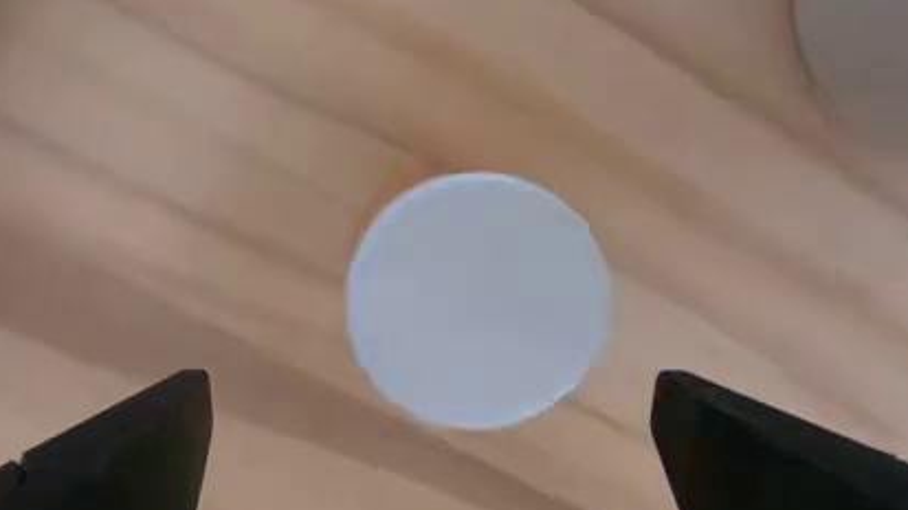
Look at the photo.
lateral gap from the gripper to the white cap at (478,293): 0.3 inches right
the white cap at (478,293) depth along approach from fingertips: 0.9 inches
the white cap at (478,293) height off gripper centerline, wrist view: 0.3 inches up
